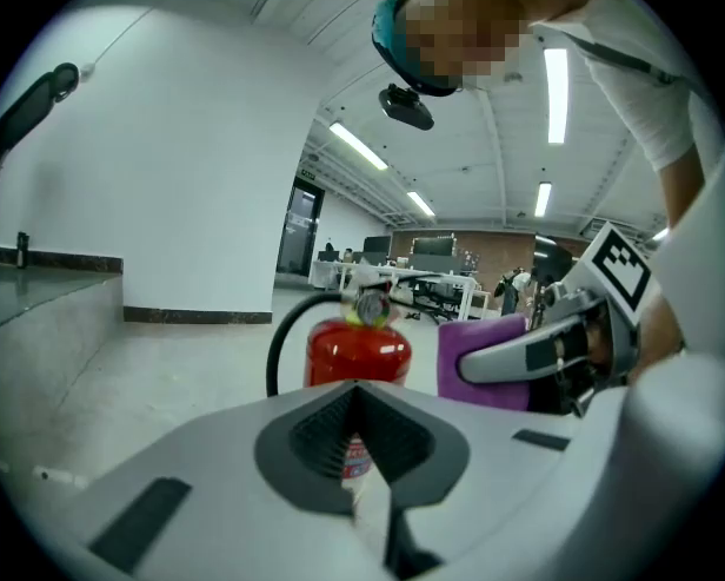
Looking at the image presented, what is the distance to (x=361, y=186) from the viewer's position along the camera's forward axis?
383.6cm

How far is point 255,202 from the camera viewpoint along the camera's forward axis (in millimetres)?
1059

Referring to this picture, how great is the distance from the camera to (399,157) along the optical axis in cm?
283.8

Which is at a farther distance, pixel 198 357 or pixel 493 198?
pixel 493 198

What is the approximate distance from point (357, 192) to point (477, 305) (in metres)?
4.559

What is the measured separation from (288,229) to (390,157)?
2654mm

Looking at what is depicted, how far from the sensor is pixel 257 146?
0.954 meters

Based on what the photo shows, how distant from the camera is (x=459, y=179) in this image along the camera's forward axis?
3.053m

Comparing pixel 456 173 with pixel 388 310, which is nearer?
pixel 388 310

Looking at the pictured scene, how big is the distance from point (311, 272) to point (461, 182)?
12.977 feet

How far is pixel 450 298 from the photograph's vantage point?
10.426 ft

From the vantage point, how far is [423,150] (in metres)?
2.513

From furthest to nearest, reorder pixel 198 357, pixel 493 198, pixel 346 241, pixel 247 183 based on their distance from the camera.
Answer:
pixel 346 241, pixel 493 198, pixel 247 183, pixel 198 357

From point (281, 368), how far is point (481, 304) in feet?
17.454

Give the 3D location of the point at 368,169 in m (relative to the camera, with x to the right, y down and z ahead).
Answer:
(0.150, -2.542, 3.312)

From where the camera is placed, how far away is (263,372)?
0.656 metres

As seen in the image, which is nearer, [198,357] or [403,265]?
[198,357]

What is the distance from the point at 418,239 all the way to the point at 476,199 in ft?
8.013

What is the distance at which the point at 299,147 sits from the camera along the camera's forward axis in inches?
46.70

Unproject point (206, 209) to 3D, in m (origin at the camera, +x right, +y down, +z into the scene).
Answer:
(-0.971, -0.517, 0.835)

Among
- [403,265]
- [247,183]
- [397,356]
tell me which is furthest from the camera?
[403,265]

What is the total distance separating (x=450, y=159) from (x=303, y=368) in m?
3.698

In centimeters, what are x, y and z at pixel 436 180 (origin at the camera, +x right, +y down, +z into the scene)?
(157.7, -233.6, 331.4)
